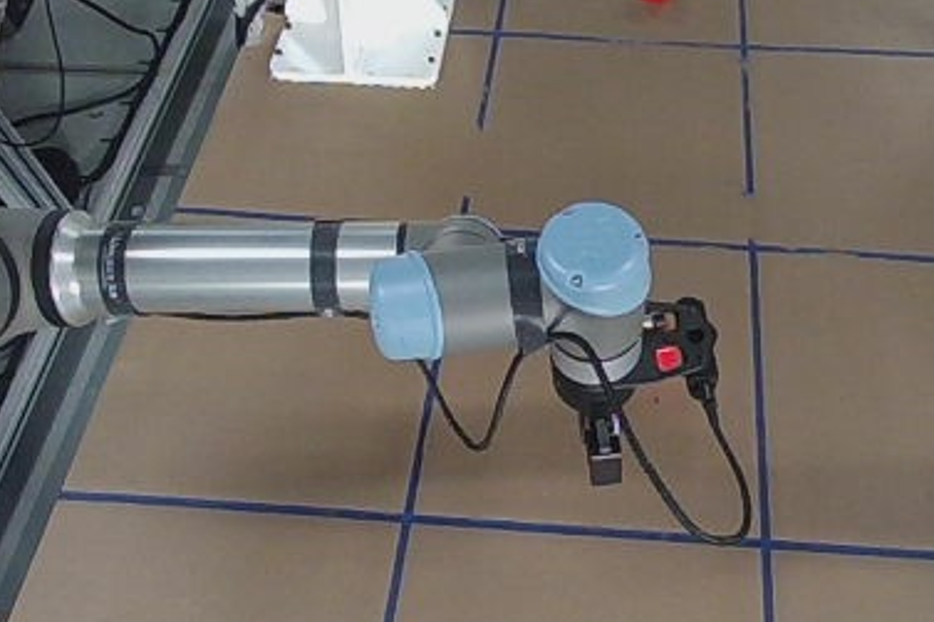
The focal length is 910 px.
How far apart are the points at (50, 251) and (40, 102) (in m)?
2.033
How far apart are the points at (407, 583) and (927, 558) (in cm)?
56.6
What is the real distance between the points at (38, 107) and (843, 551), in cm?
232.9
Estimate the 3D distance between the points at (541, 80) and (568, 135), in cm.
12.5
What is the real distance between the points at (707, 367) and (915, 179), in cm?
71.1
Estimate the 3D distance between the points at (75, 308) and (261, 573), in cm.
40.4
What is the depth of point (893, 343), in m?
1.155
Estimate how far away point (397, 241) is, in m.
0.743
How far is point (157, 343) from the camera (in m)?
1.152
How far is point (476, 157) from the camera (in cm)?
133.7
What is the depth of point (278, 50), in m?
1.445
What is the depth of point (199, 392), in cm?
111.4
